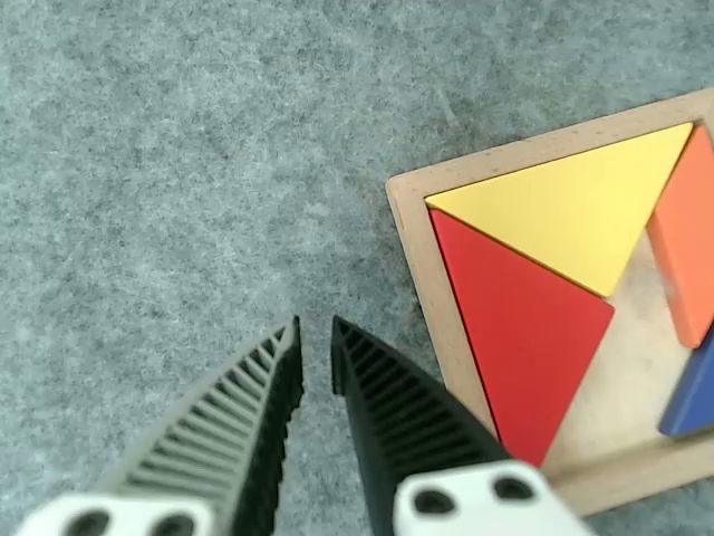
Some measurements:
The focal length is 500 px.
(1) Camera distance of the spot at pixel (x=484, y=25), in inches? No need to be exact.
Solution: roughly 7 inches
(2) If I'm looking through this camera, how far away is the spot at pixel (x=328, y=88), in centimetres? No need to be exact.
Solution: roughly 18 centimetres
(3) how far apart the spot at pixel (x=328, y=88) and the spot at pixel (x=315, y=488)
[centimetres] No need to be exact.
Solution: roughly 14 centimetres
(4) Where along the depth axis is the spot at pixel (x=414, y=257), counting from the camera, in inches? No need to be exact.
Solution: roughly 7 inches
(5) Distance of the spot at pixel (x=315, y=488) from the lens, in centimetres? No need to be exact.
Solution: roughly 16 centimetres
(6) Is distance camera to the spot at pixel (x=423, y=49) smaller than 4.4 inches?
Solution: nope
